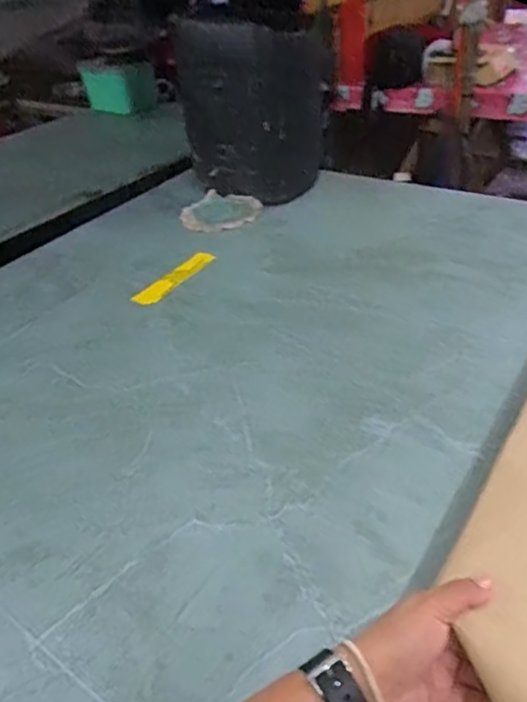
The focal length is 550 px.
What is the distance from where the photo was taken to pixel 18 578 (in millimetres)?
579

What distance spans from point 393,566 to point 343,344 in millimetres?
372

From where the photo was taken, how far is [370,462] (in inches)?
25.69

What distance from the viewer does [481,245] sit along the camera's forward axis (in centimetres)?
101.5

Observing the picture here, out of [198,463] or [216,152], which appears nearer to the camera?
[198,463]

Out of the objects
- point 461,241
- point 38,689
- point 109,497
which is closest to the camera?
point 38,689

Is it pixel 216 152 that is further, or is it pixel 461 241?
pixel 216 152

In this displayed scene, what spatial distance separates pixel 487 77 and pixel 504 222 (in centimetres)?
99.6

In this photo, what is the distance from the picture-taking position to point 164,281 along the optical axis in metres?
1.027

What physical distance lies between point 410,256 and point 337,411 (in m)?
0.420

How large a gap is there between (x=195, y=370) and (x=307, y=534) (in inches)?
12.70

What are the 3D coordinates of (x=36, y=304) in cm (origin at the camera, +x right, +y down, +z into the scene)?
(-42.9, -8.8, 103.7)

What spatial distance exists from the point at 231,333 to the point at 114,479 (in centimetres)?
30.2

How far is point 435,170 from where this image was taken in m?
2.093

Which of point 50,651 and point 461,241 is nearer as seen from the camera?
point 50,651

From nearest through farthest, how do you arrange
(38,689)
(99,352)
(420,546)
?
(38,689), (420,546), (99,352)

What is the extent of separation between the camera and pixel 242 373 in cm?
81.5

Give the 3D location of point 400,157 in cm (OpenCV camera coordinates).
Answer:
(52.5, -73.9, 210.0)

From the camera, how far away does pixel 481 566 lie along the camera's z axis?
16.11 inches

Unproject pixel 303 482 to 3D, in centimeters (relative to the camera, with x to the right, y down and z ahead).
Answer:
(4.7, 15.3, 64.3)

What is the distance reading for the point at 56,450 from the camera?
2.374 feet

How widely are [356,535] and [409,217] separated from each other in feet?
2.504

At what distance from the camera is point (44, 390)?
82.6cm
